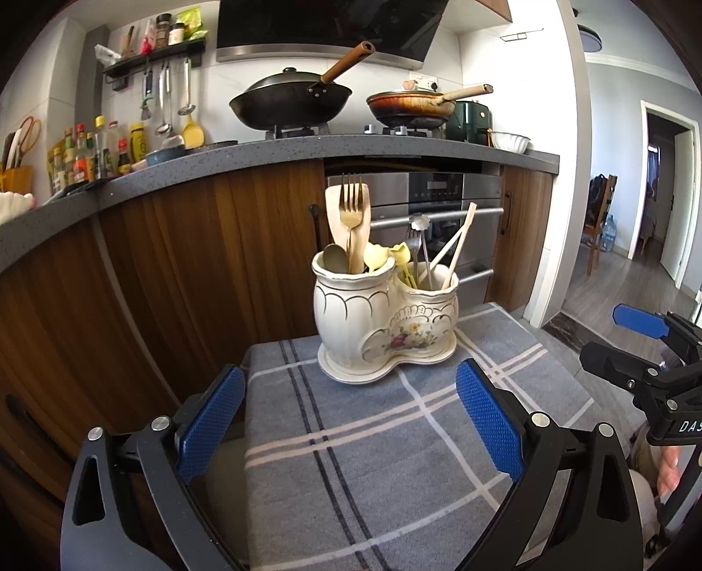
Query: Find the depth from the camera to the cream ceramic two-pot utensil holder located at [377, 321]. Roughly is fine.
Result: approximately 26 cm
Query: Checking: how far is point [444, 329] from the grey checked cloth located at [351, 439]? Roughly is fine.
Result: approximately 16 cm
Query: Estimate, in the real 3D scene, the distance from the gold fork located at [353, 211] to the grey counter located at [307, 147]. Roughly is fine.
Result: approximately 24 cm
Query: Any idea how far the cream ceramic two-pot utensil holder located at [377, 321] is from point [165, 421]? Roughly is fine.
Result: approximately 22 cm
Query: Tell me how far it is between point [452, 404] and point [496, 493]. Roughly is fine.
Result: approximately 12 cm
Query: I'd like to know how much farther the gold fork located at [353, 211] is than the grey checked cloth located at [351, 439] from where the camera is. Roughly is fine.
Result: approximately 4 cm
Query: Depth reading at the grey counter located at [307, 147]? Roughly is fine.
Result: approximately 44 cm
